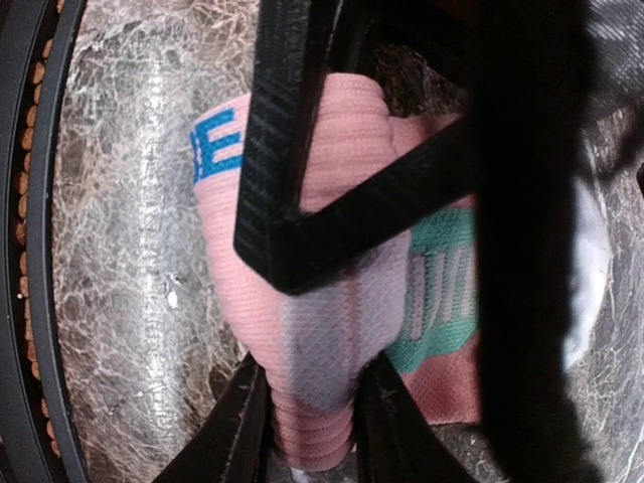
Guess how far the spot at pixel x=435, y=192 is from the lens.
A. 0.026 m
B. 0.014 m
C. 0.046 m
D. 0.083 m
C. 0.046 m
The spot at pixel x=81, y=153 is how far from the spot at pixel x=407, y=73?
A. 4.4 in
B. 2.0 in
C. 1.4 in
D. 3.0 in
A. 4.4 in
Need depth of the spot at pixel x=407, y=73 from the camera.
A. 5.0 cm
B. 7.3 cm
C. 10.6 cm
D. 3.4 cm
C. 10.6 cm
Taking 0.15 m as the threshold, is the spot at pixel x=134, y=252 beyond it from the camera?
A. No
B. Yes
A. No
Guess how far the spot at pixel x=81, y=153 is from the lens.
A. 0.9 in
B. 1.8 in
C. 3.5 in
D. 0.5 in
C. 3.5 in
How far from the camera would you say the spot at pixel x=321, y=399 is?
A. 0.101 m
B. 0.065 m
B. 0.065 m
